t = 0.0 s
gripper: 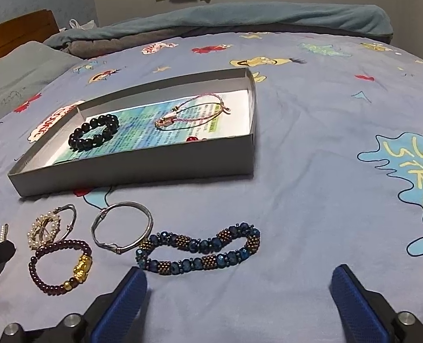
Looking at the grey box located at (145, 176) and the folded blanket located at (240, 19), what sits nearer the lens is the grey box.
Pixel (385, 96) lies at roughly 28.5 cm from the camera.
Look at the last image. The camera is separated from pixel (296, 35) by 81.5 cm.
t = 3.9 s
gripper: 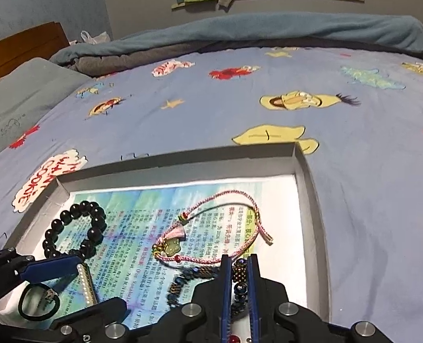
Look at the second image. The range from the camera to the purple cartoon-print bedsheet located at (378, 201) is 16.3 cm.
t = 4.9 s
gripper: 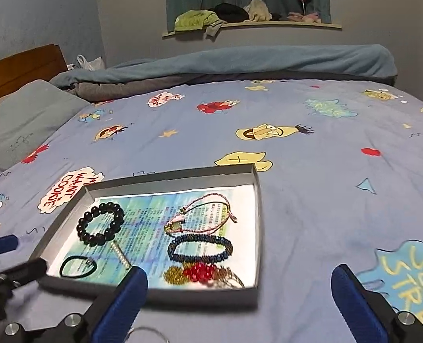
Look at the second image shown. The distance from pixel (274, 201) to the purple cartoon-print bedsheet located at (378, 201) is 8.9 cm.
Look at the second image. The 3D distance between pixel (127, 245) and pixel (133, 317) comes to 6.7 cm.
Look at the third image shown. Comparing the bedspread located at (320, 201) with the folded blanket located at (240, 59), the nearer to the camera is the bedspread.
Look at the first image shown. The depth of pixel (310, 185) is 16.6 cm.
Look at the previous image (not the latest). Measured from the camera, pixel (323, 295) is 9.4 cm away.
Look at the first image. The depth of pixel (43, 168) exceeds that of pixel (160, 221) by 3.9 cm.
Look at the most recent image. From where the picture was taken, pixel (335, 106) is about 60.0 cm away.
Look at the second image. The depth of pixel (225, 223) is 18.5 cm.
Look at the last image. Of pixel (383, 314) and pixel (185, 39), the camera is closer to pixel (383, 314).
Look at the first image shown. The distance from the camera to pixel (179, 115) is 30.4 cm.
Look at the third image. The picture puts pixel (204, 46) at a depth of 204.2 cm.
